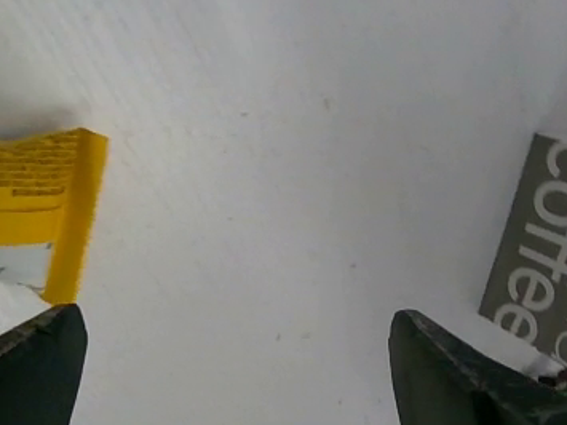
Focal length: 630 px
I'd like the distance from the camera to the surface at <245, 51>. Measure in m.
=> 0.252 m
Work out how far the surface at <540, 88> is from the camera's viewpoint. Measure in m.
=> 0.375 m
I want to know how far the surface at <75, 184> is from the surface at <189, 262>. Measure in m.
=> 0.079 m
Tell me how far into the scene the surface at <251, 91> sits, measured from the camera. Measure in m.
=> 0.261 m
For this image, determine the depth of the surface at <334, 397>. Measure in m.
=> 0.374 m
